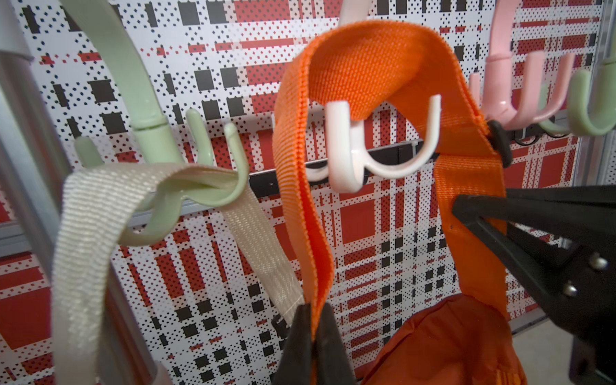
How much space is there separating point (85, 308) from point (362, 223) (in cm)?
39.4

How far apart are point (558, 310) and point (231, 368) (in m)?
0.480

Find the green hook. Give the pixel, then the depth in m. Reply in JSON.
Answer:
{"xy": [150, 136], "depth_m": 0.101}

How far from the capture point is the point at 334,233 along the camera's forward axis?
1.357 ft

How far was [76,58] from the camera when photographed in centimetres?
25.3

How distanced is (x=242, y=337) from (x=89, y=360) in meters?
0.409

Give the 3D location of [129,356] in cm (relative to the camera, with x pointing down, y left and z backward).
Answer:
(7.0, 8.2, -11.0)

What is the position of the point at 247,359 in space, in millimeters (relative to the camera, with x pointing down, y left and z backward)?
(290, 111, -440)

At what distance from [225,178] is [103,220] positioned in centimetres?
5.1

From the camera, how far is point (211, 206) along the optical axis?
11.7 cm

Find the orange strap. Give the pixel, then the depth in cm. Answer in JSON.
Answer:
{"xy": [364, 64], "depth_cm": 9.9}

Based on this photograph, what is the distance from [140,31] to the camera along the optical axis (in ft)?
0.852

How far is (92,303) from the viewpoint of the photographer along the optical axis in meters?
0.067

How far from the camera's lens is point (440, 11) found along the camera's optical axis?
0.345 meters

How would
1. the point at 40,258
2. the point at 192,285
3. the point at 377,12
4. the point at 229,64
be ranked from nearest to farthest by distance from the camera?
the point at 40,258, the point at 229,64, the point at 377,12, the point at 192,285

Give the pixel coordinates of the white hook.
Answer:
(349, 160)

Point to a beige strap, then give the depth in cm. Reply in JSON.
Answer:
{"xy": [85, 213], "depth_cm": 7.0}

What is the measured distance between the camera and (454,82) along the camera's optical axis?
112 mm

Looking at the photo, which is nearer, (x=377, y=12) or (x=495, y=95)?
(x=495, y=95)

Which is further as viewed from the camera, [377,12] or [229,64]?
[377,12]

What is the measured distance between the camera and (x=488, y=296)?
19.4cm
